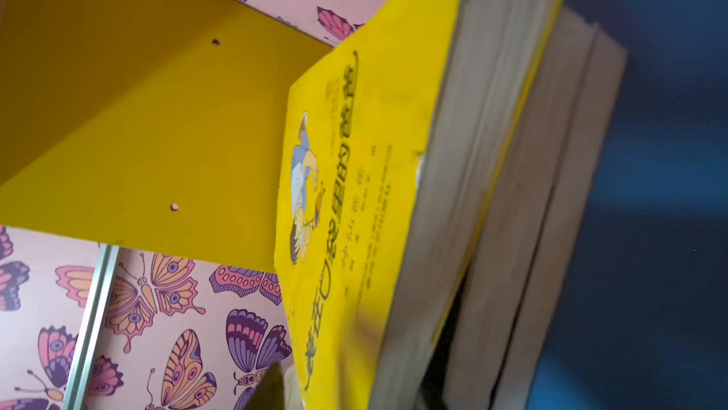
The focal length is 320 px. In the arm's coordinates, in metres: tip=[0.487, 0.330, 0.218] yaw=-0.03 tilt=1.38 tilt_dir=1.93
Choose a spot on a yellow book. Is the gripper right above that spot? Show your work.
Yellow book: pixel (403, 114)
Spot straight below the gripper: (337, 379)
Gap right in the image: about 0.061 m
Gap up in the image: about 0.040 m
Image right, in the arm's axes = (cos(yaw), sin(yaw)) = (cos(-0.03), sin(-0.03)) = (1.000, -0.030)
Image up, in the arm's axes = (-sin(yaw), cos(yaw)) = (0.030, 1.000)
Move = gap right * image right + gap up * image up = 0.061 * (1.000, -0.030) + 0.040 * (0.030, 1.000) = (0.062, 0.038) m
Target = tip + move = (0.487, 0.330) + (0.062, 0.038) = (0.549, 0.368) m
Distance to move = sqrt(0.062^2 + 0.038^2) = 0.073 m
Lined up (within 0.02 m)? 0.073 >= 0.02, so no
